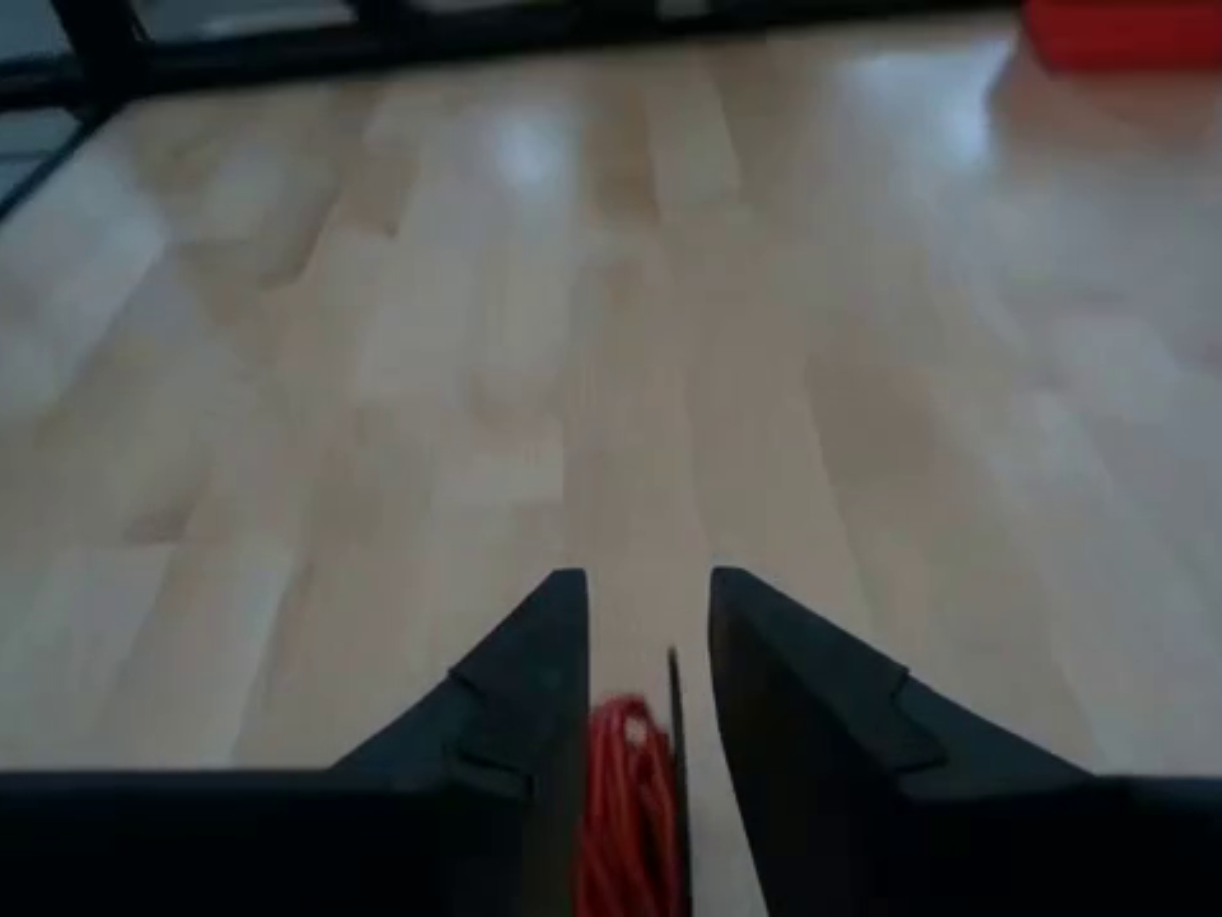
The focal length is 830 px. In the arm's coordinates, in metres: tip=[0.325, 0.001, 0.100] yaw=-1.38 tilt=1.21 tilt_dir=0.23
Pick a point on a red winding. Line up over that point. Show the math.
Red winding: at (627, 775)
Going straight down, the gripper lands at: (663, 896)
Gap right in the image ≈ -0.006 m
Gap up in the image ≈ 0.026 m
Image right, in the arm's axes = (cos(yaw), sin(yaw)) = (cos(-1.38), sin(-1.38)) = (0.190, -0.982)
Image up, in the arm's axes = (-sin(yaw), cos(yaw)) = (0.982, 0.190)
Move = gap right · image right + gap up · image up = -0.006 · (0.190, -0.982) + 0.026 · (0.982, 0.190) = (0.024, 0.011) m
Goal = tip + move = (0.325, 0.001) + (0.024, 0.011) = (0.349, 0.012) m
Length of the move = √(0.024² + 0.011²) = 0.026 m
Lined up already (within 0.02 m)? 0.026 ≥ 0.02, so no
